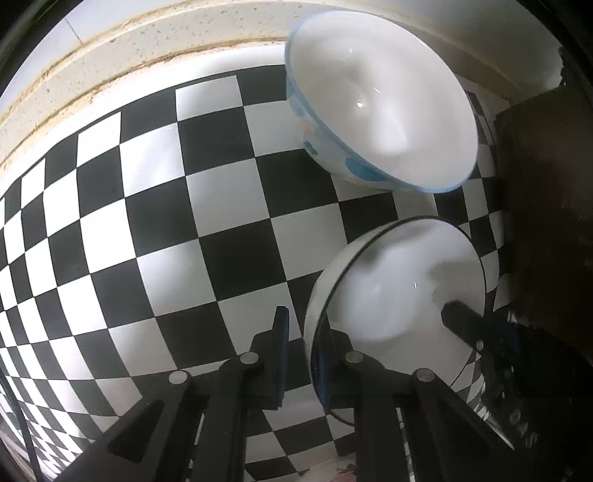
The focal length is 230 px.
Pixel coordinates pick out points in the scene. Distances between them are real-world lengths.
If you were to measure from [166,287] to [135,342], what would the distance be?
0.049m

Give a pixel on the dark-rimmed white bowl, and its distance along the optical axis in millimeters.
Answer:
(395,293), 145 millimeters

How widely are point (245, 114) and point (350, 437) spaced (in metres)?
0.275

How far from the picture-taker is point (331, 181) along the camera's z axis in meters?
0.146

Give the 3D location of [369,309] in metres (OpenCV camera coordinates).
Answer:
(0.049, 0.045, 0.145)

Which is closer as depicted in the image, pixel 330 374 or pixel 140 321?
pixel 330 374

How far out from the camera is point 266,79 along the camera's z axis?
0.135 meters

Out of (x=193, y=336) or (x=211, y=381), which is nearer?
(x=211, y=381)

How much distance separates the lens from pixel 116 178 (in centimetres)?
11.4

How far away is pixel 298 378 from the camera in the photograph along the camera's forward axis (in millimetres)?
141

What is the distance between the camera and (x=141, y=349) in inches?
4.61

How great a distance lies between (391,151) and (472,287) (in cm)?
10.8

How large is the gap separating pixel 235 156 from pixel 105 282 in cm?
11.9

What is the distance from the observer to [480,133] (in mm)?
189

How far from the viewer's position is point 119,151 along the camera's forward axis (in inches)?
4.45

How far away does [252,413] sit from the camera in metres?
0.133

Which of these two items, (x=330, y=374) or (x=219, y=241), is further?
(x=219, y=241)

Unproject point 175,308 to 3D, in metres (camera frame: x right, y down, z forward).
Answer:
(-0.074, 0.040, 0.124)

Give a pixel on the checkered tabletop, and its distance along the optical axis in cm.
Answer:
[182,229], 12.5 cm
